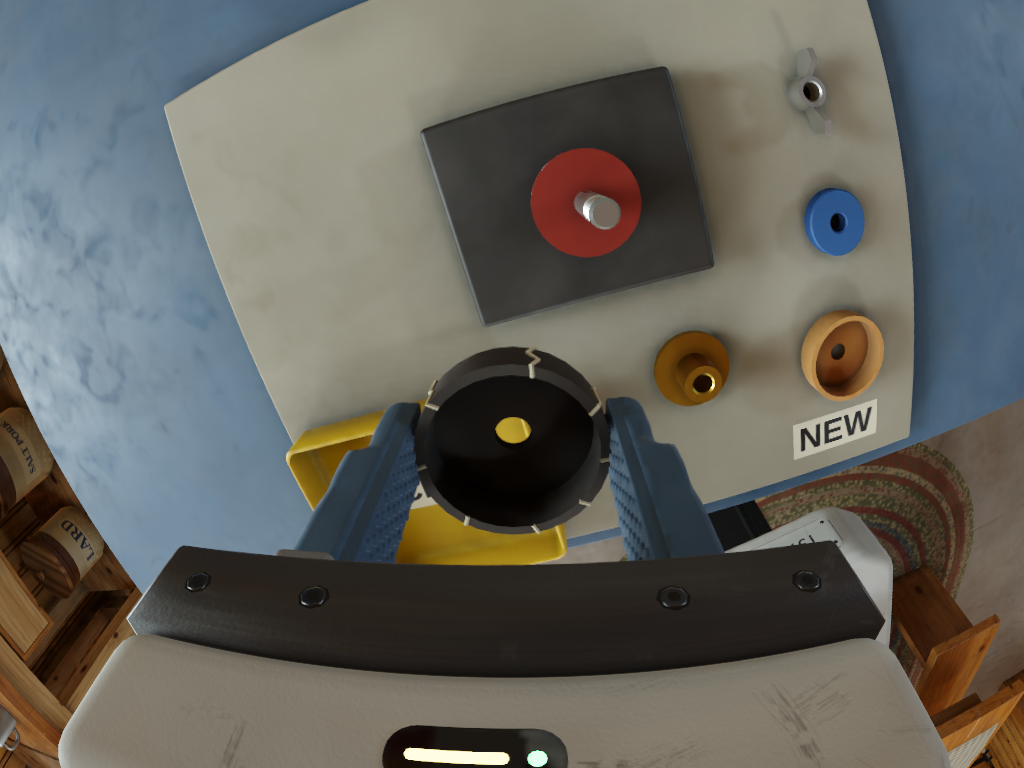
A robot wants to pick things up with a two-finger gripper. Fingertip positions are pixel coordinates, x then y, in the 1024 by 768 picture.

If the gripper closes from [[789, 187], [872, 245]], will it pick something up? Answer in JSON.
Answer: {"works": true}

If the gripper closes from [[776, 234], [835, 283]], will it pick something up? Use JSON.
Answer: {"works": false, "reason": "misses"}

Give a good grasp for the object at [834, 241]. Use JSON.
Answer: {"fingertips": [[821, 270], [839, 170]]}

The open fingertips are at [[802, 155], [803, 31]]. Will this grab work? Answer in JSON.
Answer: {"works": true}

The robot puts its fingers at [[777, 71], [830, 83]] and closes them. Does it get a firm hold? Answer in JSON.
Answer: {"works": true}

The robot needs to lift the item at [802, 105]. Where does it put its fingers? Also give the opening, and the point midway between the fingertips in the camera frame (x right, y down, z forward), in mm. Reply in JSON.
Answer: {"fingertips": [[773, 86], [833, 99]], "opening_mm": 40, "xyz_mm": [162, -161, 234]}

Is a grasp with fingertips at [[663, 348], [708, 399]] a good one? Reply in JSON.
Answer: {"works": true}

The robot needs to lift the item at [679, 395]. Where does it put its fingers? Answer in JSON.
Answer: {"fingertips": [[639, 379], [740, 353]]}

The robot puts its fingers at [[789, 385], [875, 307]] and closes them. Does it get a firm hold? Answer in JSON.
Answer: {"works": true}

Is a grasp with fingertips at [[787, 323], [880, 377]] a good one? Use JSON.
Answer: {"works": true}

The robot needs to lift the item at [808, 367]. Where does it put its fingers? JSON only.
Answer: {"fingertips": [[805, 401], [868, 300]]}

